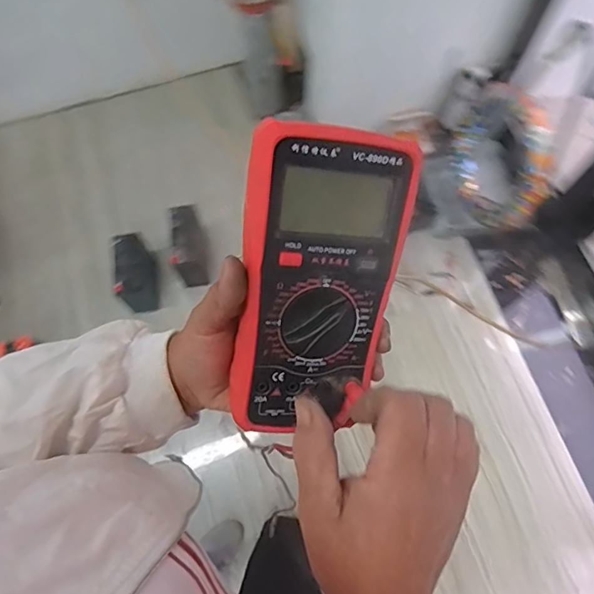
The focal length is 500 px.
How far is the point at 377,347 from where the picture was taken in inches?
12.16

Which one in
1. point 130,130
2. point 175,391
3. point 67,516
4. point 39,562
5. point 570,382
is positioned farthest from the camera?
point 130,130

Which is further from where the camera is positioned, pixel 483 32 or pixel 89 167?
pixel 89 167

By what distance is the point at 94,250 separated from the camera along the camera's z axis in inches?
73.58

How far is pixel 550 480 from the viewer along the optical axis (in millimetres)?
1339

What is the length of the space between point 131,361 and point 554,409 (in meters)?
1.445

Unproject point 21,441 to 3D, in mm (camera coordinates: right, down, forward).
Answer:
(-177, 93, 320)

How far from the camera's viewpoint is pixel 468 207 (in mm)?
1486

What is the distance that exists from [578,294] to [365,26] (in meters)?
1.067

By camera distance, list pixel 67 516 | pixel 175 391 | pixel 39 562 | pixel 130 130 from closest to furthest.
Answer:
1. pixel 39 562
2. pixel 67 516
3. pixel 175 391
4. pixel 130 130

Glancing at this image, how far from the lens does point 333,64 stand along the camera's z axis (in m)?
1.662

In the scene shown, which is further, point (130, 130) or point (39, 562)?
point (130, 130)

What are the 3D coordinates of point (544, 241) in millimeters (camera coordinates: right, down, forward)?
(748, -168, 1488)

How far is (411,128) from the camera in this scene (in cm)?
164.2

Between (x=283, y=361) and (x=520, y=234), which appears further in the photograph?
(x=520, y=234)

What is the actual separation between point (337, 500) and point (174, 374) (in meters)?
0.138

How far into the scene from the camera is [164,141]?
1766 mm

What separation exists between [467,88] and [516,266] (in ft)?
1.887

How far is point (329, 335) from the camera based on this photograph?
29.6 cm

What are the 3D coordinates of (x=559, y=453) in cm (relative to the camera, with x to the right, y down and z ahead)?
(72.4, 43.3, 135.2)

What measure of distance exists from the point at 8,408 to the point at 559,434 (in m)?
1.433

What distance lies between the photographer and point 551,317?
1.479 m

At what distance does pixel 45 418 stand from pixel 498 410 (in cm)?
137.8
